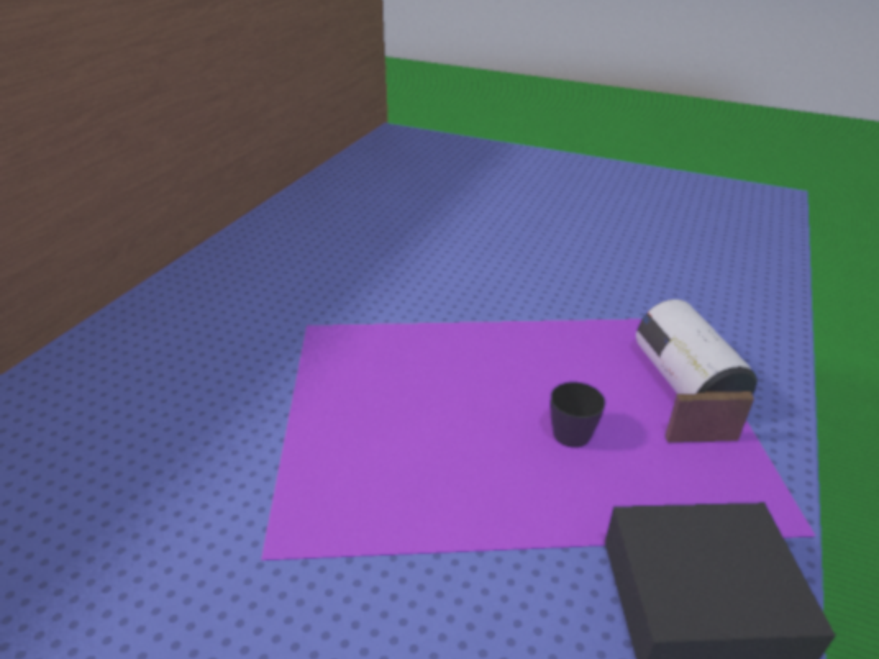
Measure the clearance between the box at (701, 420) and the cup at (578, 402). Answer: 6 cm
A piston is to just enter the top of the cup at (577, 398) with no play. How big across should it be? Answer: 5 cm
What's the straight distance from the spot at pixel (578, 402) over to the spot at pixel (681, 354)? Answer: 11 cm
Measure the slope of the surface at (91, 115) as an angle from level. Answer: 90°
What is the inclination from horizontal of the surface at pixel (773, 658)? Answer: 90°
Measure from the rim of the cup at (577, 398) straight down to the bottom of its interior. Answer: 4 cm
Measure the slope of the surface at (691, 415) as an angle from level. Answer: 90°
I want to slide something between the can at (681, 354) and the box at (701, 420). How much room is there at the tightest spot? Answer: 1 cm
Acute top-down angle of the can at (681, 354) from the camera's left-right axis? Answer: 77°
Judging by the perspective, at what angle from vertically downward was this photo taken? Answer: 55°
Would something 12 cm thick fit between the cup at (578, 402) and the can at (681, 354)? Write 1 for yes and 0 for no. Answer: 0
